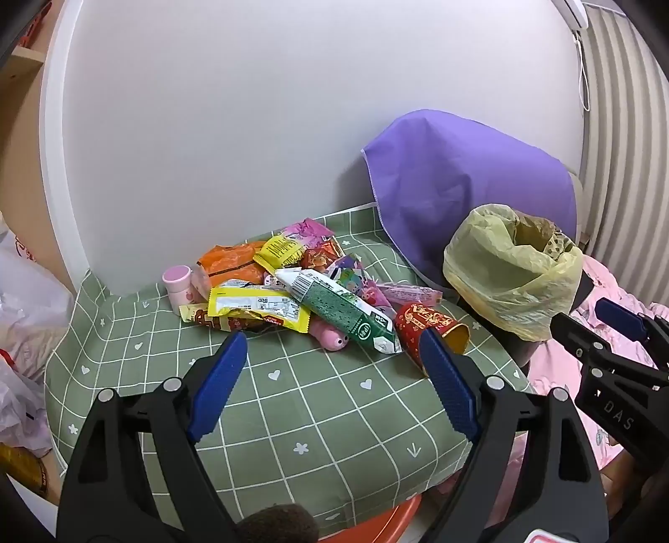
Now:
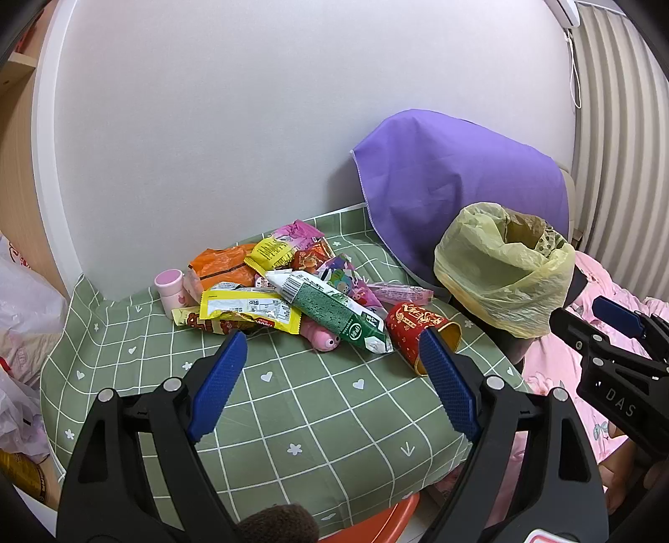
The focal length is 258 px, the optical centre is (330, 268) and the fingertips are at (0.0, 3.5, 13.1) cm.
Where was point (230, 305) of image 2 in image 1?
[239, 303]
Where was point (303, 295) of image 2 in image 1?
[312, 294]
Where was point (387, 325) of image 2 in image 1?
[396, 325]
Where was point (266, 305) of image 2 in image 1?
[275, 304]
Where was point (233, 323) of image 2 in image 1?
[241, 321]
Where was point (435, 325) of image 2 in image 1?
[443, 326]
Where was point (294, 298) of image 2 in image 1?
[304, 297]
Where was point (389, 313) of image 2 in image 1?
[398, 314]
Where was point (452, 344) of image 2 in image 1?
[458, 345]
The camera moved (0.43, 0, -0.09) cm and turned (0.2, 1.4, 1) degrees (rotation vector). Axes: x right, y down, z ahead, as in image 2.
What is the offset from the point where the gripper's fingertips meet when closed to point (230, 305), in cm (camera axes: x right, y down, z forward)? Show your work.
In image 1: (239, 303)
Lens distortion: small
Without the rotation = (239, 303) rotated by (-0.2, -1.4, -1) degrees = (232, 306)
Disparity in x = 232 − 230 = 2 px, too small to triangulate
Depth ≈ 28.9 cm
Right of the camera ≈ -11.9 cm
Down from the camera ≈ 4.5 cm
From the fingertips = (right, down, depth) − fingertips = (-11.9, 4.5, 28.9) − (0.0, 3.5, 13.1) = (-11.9, 1.0, 15.8) cm
Between the fingers? no
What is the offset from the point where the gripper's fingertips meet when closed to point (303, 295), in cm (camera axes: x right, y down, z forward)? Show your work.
In image 1: (312, 294)
Lens distortion: small
Without the rotation = (312, 294) rotated by (-0.2, -1.4, -1) degrees = (306, 295)
Disparity in x = 306 − 303 = 3 px, too small to triangulate
Depth ≈ 29.4 cm
Right of the camera = (x − centre x) × depth / focal length = (303 − 330) × 29.4 / 258 = -3.1 cm
Down from the camera = (y − centre y) × depth / focal length = (295 − 268) × 29.4 / 258 = 3.1 cm
From the fingertips = (right, down, depth) − fingertips = (-3.1, 3.1, 29.4) − (0.0, 3.5, 13.1) = (-3.1, -0.4, 16.3) cm
Between the fingers? no
